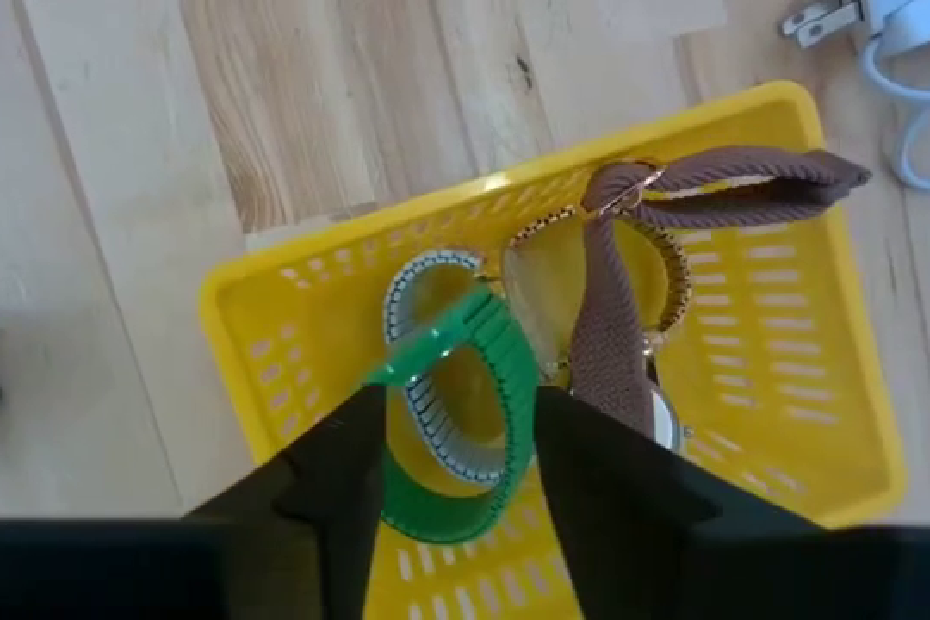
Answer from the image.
**Question:** How far does the hand need to go straight ahead to be even with the green-banded watch @ (460,422) in millimeters?
**Answer:** 61mm

**Question:** wrist camera vertical offset from the gripper axis to the green-banded watch @ (460,422)
Answer in millimeters.
**Answer:** 41mm down

